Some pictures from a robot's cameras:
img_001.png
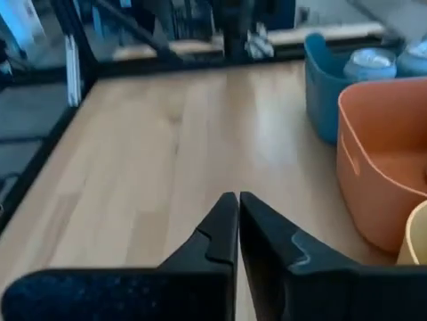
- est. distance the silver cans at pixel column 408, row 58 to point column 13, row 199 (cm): 61.0
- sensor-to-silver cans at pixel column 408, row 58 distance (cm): 39.5
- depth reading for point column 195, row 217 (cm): 38.1
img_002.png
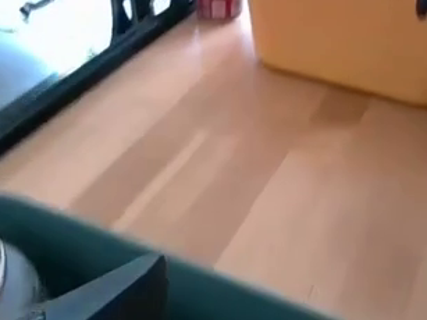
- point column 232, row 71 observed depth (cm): 54.6
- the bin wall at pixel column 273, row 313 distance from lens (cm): 17.8
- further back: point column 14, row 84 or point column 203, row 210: point column 14, row 84
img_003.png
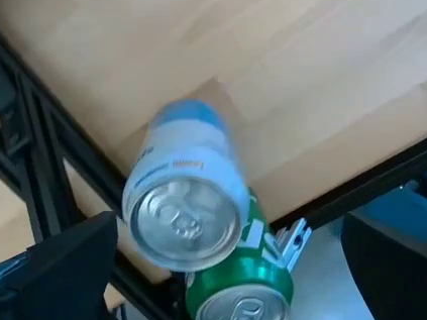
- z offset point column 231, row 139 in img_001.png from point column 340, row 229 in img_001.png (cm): 14.2
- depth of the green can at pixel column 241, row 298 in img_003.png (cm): 18.1
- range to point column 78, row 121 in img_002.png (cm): 48.9
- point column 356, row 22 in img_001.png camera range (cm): 79.4
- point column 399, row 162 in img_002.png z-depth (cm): 40.7
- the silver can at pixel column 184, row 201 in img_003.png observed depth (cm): 15.6
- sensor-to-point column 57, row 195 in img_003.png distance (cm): 18.9
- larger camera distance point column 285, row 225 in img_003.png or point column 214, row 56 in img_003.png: point column 285, row 225 in img_003.png
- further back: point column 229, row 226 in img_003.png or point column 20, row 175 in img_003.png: point column 20, row 175 in img_003.png
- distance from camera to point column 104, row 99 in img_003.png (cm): 25.5
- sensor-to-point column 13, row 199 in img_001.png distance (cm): 43.5
